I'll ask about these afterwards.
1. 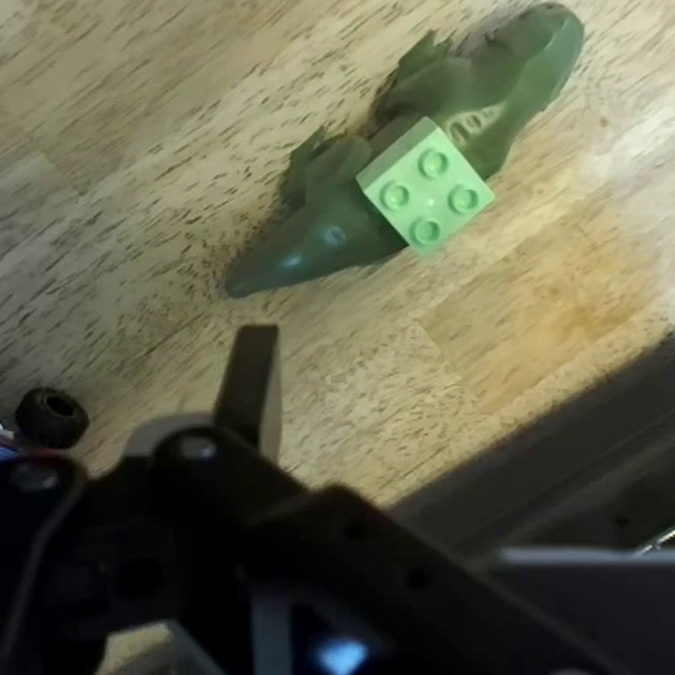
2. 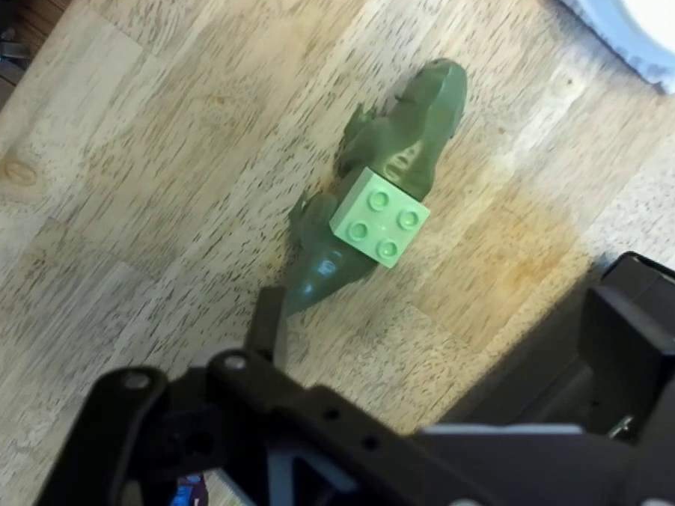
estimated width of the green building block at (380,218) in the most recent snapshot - 3.6 cm.
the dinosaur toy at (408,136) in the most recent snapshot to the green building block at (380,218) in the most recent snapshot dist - 4.1 cm.
